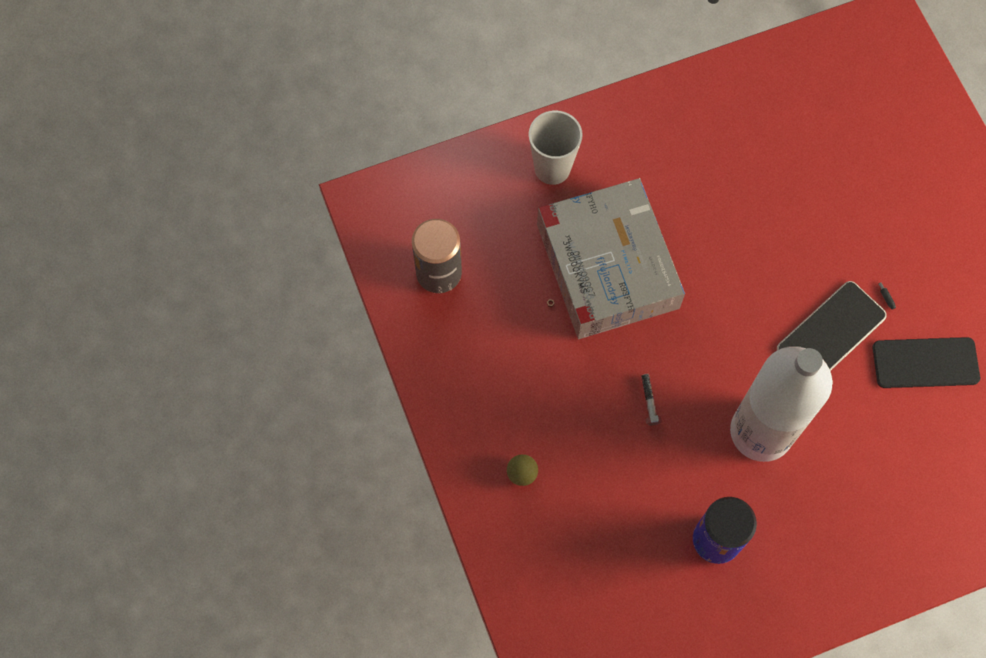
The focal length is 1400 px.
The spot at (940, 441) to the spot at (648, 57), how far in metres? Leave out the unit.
1.47
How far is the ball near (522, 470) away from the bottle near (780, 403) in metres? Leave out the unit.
0.37
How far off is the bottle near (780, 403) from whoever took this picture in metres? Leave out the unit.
1.71
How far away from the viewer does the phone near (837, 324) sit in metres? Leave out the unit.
1.99
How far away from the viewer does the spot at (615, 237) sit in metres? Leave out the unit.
1.97
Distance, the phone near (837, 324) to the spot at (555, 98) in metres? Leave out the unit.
1.30
